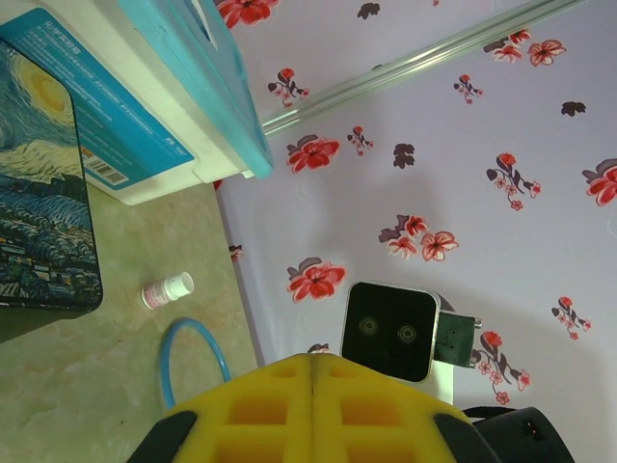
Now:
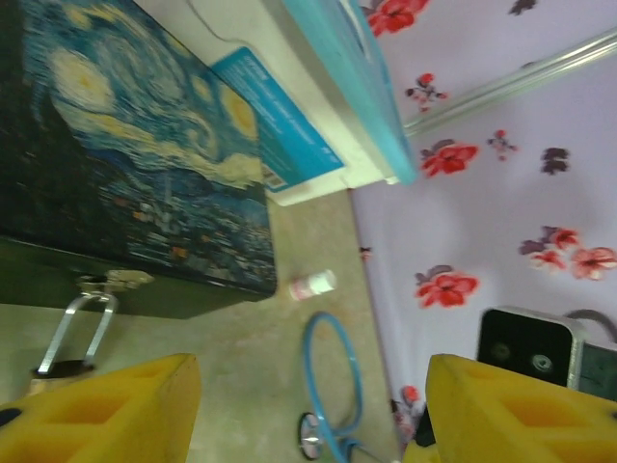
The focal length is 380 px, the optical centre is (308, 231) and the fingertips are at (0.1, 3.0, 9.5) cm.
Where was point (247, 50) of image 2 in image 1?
[47, 14]
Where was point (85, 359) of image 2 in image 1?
out of view
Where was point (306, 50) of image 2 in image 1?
[124, 21]
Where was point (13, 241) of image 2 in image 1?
out of view
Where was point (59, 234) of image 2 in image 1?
out of view
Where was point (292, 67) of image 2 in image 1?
[111, 40]
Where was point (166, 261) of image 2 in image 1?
out of view
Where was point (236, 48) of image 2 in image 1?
[31, 10]
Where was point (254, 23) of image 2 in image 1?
out of view
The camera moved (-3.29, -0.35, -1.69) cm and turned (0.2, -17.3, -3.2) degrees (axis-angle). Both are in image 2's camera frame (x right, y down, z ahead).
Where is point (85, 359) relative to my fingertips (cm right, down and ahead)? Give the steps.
In image 1: out of view, so can't triangulate
Depth by eye ≈ 20.6 cm
Right of the camera ≈ -12.2 cm
Down from the camera ≈ 7.1 cm
Offset = (right, down, depth) - fingertips = (-12.2, 7.1, 20.6) - (0.1, 3.0, 9.5) = (-12.3, 4.1, 11.1) cm
Between the fingers? no
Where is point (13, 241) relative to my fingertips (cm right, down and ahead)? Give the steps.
In image 1: out of view, so can't triangulate
Depth by eye ≈ 13.4 cm
Right of the camera = (x - centre x) · depth / focal length = (13 - 308) · 13.4 / 380 = -10.4 cm
Down from the camera = (y - centre y) · depth / focal length = (241 - 231) · 13.4 / 380 = 0.4 cm
Offset = (right, down, depth) - fingertips = (-10.4, 0.4, 13.4) - (0.1, 3.0, 9.5) = (-10.5, -2.6, 3.9) cm
Between the fingers? no
